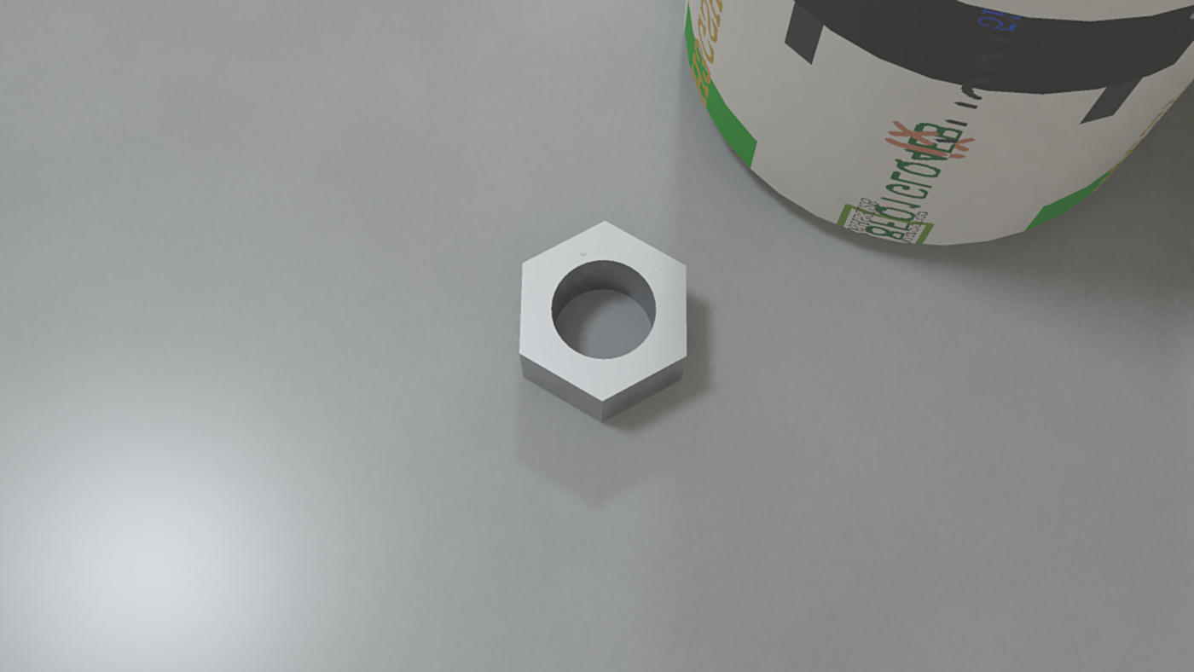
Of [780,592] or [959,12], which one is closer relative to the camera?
[959,12]

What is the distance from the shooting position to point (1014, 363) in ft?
0.74

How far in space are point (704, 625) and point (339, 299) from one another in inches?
3.14

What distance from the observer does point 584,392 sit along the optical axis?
8.29 inches

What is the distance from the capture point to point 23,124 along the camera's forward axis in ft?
0.78

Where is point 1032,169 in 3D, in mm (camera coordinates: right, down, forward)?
(63, -24, 199)

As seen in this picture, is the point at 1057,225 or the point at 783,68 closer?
the point at 783,68

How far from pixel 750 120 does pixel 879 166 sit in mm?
24

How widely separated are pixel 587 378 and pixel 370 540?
43 millimetres

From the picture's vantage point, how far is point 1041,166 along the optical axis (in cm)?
19.8

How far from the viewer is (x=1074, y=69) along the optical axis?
0.17 meters

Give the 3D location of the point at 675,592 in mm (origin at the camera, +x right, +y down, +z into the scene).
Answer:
(12, 40, 214)

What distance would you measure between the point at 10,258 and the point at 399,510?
0.08m

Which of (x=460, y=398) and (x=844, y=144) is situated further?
(x=460, y=398)

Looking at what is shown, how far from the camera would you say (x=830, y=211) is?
0.732 ft

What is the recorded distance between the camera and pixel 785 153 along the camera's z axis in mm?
215

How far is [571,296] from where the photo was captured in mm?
227
